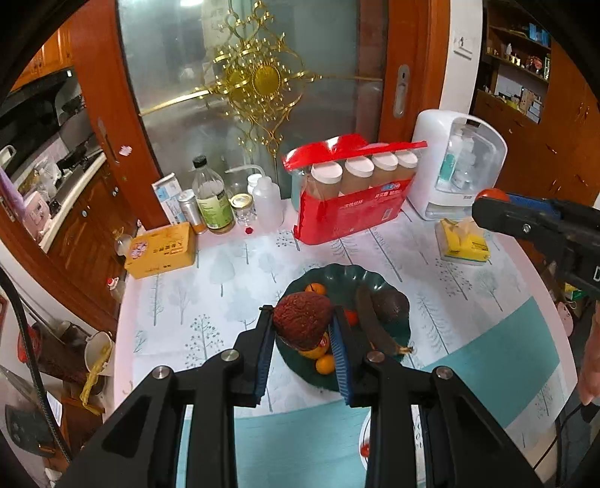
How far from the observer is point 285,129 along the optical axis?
1.662 feet

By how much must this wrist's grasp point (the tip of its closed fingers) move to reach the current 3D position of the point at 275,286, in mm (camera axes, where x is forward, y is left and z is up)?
(323, 46, -28)

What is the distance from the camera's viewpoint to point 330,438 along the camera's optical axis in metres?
0.273

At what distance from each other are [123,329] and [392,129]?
846 mm

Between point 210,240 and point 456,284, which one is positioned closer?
point 456,284

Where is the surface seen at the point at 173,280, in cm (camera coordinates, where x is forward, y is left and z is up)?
(46.6, 28.4, -5.9)

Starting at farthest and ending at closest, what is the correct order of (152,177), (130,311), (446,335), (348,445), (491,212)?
(152,177) > (130,311) > (446,335) > (348,445) > (491,212)

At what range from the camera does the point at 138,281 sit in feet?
1.526

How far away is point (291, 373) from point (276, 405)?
62 mm

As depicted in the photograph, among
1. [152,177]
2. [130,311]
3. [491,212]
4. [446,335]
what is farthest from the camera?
[152,177]

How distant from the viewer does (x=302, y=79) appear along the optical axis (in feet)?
1.352

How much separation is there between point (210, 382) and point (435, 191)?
56.9 cm

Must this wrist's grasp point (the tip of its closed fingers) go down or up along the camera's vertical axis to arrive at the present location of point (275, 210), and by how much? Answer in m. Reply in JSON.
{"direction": "up", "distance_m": 0.136}

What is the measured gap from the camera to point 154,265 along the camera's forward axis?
0.458 m

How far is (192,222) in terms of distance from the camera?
52.4 centimetres

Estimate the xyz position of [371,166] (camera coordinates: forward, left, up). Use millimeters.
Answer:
(389, -134, 162)

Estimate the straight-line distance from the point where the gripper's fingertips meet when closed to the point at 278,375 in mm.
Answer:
272

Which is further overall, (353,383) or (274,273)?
(274,273)

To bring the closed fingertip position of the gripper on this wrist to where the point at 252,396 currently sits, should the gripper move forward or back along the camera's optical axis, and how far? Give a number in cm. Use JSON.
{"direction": "back", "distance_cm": 6.6}

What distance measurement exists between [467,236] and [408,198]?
210mm

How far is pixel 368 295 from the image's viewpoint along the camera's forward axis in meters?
0.394

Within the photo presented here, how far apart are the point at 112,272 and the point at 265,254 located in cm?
131.7

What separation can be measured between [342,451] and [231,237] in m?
0.505

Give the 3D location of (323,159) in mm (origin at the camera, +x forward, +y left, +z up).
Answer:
(358, -41, 157)

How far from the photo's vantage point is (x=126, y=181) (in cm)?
45.7

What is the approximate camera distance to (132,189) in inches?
18.80

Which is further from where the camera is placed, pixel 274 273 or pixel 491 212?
pixel 274 273
